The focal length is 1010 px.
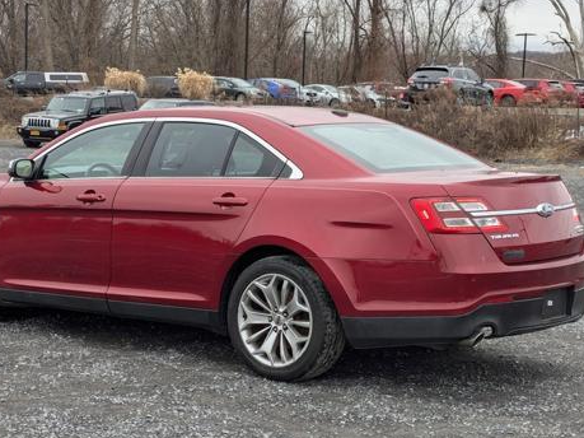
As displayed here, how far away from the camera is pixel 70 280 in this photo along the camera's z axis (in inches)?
247

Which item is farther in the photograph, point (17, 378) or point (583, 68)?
point (583, 68)

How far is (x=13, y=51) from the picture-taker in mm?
73111

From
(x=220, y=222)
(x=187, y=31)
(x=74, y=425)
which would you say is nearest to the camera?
(x=74, y=425)

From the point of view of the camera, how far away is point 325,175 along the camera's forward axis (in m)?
5.40

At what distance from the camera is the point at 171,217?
19.0ft

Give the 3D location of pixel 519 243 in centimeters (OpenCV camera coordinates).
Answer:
(116, 13, 518)

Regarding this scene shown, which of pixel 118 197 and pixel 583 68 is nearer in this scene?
pixel 118 197

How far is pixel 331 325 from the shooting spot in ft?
17.2

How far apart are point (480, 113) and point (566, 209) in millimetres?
19520

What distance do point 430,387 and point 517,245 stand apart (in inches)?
36.6

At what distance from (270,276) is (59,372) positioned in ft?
4.35

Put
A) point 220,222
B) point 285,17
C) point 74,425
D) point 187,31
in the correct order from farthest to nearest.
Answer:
point 285,17 → point 187,31 → point 220,222 → point 74,425

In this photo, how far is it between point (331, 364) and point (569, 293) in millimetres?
1343

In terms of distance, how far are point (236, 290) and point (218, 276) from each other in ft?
0.48

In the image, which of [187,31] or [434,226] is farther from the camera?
[187,31]

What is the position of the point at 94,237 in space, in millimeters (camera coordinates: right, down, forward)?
(-1210, 113, 6133)

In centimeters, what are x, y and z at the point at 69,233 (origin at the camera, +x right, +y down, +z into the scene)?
(-140, 9, 626)

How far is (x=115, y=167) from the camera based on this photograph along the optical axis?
6271 millimetres

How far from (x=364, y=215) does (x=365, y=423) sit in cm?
105

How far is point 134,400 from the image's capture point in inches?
199

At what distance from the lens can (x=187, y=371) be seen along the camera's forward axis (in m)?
5.67

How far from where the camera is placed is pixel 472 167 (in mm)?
5881
